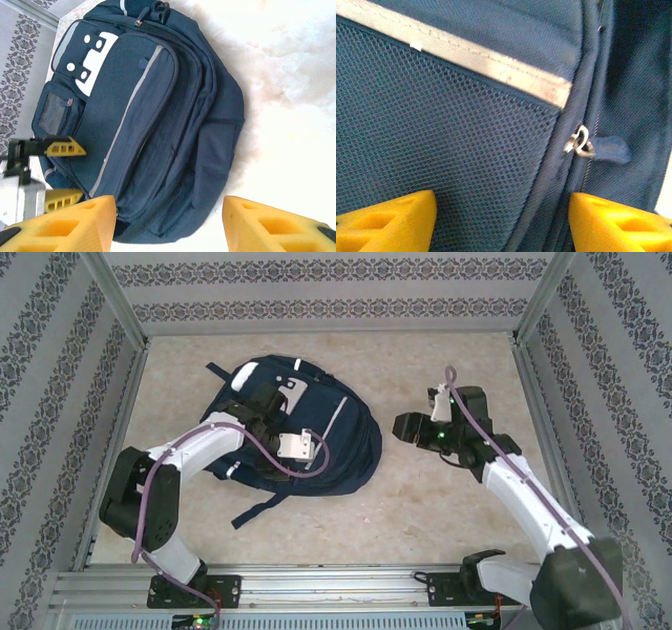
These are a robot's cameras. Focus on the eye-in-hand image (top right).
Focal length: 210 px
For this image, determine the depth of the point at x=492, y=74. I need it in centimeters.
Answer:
roughly 8.7 cm
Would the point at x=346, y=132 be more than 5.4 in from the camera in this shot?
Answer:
no
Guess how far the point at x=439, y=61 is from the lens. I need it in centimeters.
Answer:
roughly 9.2 cm
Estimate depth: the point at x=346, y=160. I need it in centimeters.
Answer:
roughly 10.1 cm
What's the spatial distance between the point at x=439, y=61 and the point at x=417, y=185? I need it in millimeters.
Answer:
roughly 59 mm
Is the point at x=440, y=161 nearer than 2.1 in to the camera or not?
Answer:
no
